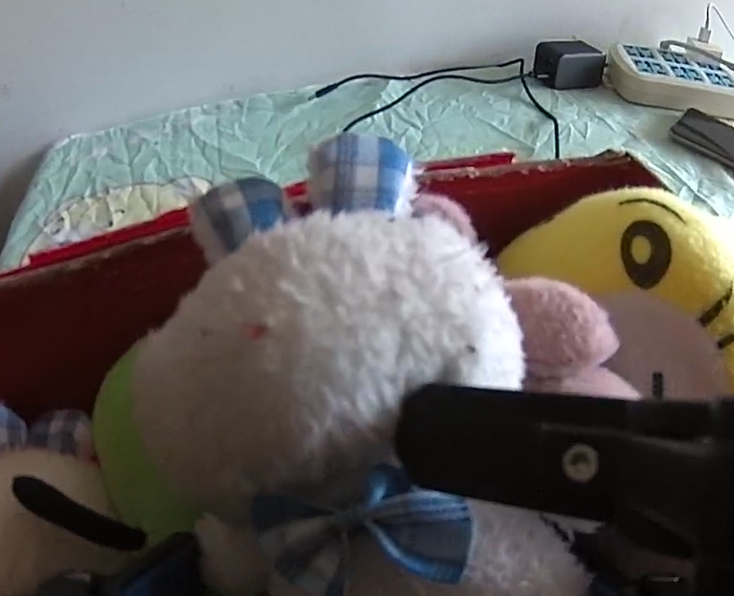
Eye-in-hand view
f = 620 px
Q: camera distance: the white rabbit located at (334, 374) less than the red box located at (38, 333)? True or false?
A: true
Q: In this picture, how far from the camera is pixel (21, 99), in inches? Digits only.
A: 20.1
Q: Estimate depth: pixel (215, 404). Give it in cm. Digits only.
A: 10.2
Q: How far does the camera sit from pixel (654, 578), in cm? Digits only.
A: 9.1
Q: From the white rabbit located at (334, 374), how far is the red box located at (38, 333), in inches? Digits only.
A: 6.7
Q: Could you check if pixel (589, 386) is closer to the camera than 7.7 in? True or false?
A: true
